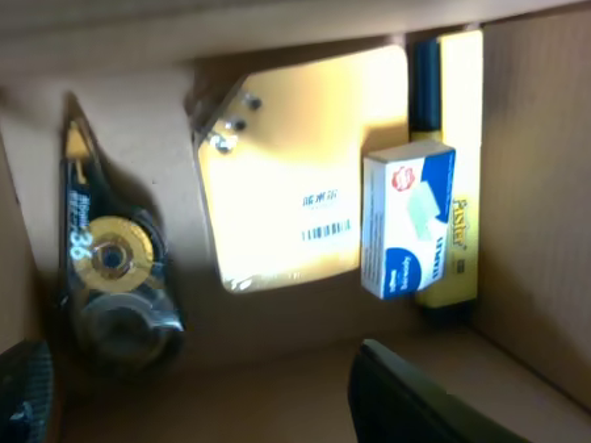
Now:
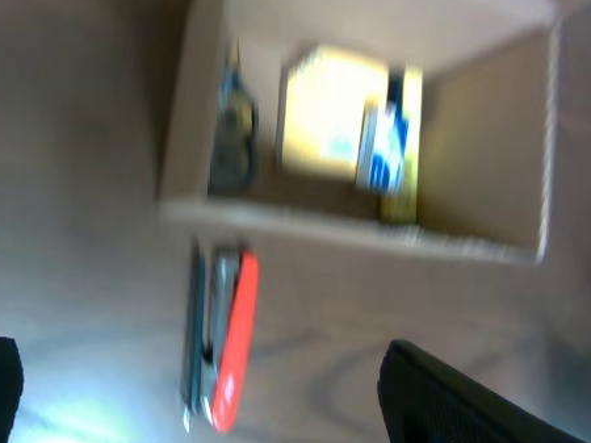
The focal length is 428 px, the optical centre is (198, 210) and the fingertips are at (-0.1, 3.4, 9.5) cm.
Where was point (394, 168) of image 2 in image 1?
[428, 257]
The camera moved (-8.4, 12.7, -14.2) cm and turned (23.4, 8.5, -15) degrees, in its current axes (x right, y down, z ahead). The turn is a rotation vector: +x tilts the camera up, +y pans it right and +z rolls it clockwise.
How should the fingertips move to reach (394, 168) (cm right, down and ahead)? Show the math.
Match in image 1: (428, 257)
Lens distortion: small
Corrected for the turn = (428, 257) rotated by (-23.4, -8.5, 15) degrees = (337, 501)
Shift in y = 501 - 168 = 333 px
Pixels from centre = 501 - 210 = 291 px
Depth = (focal length * move down - pixels from centre * move ahead) / shift = (428 * 12.7 - 291 * (-14.2)) / 333 = (5435.6 - (-4132.2)) / 333 = 9567.8 / 333 = 28.7 cm
Right of the camera ~ 13.3 cm
Down from the camera ~ -2.8 cm
From the fingertips = (right, down, depth) - fingertips = (13.3, -2.8, 28.7) - (-0.1, 3.4, 9.5) = (13.4, -6.2, 19.2) cm
Would closing now pinch that exact spot? no
